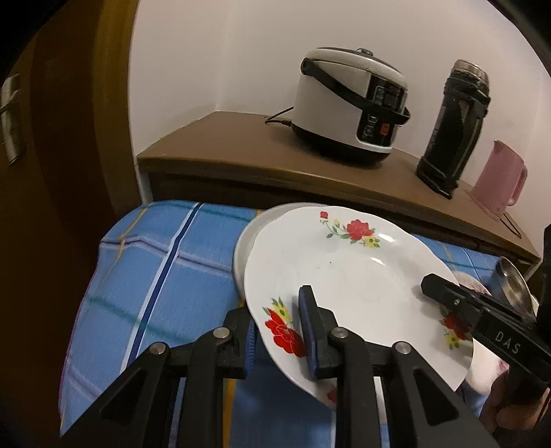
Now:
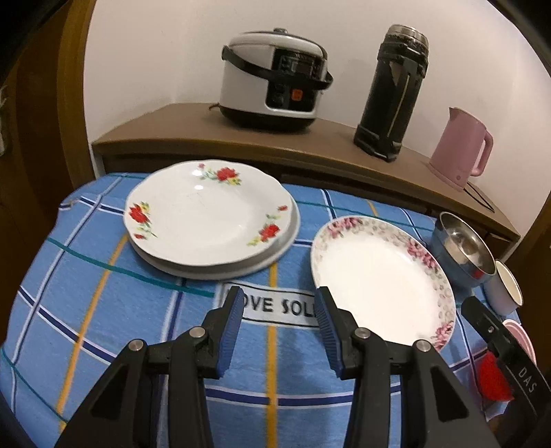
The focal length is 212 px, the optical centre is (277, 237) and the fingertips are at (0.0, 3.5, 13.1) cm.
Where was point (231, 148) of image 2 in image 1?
[328, 186]
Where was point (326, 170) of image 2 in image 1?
[407, 213]
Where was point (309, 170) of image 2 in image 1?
[394, 211]
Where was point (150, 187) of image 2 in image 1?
[270, 244]
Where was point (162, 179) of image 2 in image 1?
[280, 233]
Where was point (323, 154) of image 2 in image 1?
[409, 197]
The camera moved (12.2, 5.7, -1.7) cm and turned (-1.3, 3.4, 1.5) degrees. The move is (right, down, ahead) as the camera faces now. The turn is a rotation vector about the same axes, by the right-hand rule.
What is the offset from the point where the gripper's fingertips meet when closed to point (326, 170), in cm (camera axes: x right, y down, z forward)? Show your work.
Match in image 1: (407, 213)
Lens distortion: too large to triangulate
Depth: about 32.6 cm
Right of the camera: about 8.0 cm
Down from the camera: about -10.8 cm
Offset = (right, down, depth) - fingertips = (8.0, -10.8, 32.6) - (0.0, 3.5, 13.1) = (8.0, -14.3, 19.5) cm
Would closing now pinch that exact spot? no
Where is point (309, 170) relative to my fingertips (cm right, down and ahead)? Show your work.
Match in image 1: (394, 211)
Lens distortion: too large to triangulate
Depth: about 33.6 cm
Right of the camera: about 5.2 cm
Down from the camera: about -11.1 cm
Offset = (right, down, depth) - fingertips = (5.2, -11.1, 33.6) - (0.0, 3.5, 13.1) = (5.2, -14.6, 20.5) cm
Would closing now pinch that exact spot? no
